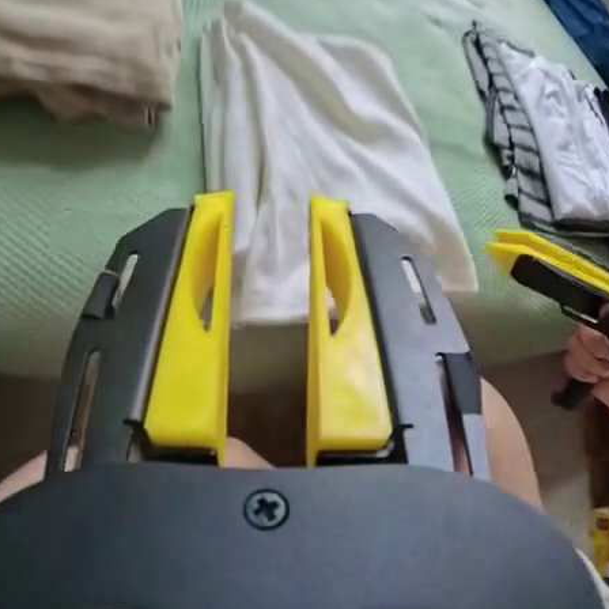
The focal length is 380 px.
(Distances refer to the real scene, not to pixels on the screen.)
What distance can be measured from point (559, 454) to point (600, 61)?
1.655 metres

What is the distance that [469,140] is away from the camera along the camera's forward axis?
0.540 metres

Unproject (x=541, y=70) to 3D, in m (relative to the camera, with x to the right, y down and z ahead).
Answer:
(0.492, -0.436, 0.586)

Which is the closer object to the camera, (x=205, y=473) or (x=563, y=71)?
(x=205, y=473)

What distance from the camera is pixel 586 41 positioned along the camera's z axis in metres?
1.155

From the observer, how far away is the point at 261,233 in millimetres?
351

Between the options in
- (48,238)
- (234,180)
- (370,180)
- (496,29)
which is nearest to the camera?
(48,238)

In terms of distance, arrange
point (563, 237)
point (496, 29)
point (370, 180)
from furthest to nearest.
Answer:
1. point (496, 29)
2. point (563, 237)
3. point (370, 180)

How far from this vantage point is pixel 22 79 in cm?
22.9

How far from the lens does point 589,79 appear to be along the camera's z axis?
1034 millimetres

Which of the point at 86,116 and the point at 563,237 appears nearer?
the point at 86,116

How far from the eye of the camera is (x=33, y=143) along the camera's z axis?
273 millimetres

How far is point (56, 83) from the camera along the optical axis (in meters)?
0.242

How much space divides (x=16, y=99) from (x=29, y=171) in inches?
3.31

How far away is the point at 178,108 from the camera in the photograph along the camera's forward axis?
1.120 feet

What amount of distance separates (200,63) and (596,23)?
1828mm

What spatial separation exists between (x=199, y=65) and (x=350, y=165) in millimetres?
207

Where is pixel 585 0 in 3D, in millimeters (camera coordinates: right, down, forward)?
(1333, -1258, 1087)

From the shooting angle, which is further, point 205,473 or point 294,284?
point 294,284

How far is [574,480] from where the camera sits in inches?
53.55

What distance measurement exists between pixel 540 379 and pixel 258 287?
1.436 m

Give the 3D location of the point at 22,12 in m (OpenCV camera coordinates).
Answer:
(-0.247, -0.240, 0.207)

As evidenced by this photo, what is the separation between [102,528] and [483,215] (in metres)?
0.552
